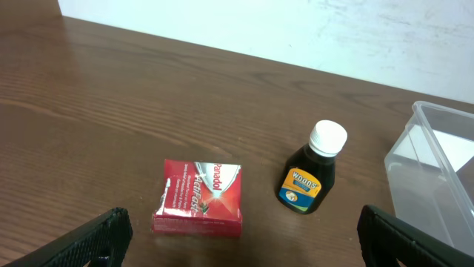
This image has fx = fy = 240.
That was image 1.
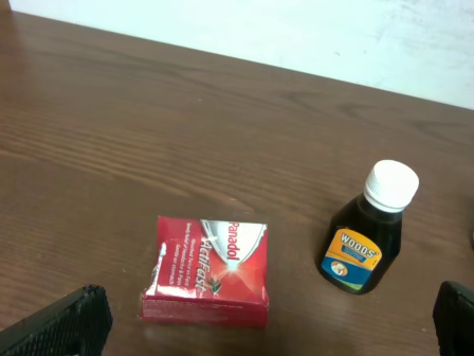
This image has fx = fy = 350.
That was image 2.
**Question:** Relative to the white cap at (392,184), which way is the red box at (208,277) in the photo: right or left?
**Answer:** Left

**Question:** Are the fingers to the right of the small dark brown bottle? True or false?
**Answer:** False

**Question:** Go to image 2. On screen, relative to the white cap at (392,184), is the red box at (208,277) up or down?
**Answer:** Down

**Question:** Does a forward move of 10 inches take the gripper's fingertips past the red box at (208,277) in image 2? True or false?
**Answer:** True

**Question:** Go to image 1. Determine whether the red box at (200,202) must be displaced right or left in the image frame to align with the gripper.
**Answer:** Right

